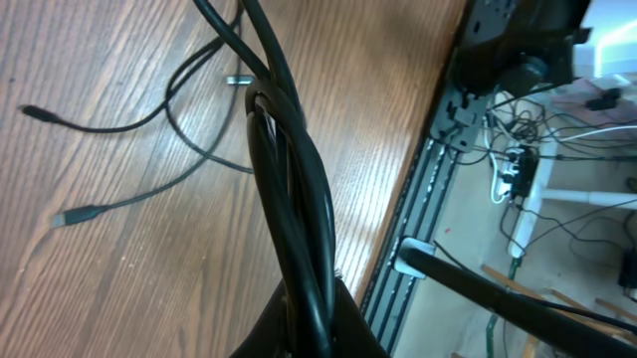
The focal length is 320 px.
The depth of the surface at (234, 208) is 371 mm.
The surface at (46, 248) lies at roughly 320 mm from the camera.
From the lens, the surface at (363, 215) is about 419 mm away.
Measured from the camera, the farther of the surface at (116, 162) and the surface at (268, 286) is the surface at (268, 286).
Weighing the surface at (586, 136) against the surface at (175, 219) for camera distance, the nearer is the surface at (175, 219).
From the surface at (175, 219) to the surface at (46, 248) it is 123 mm.
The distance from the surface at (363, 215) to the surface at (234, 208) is 162 mm.
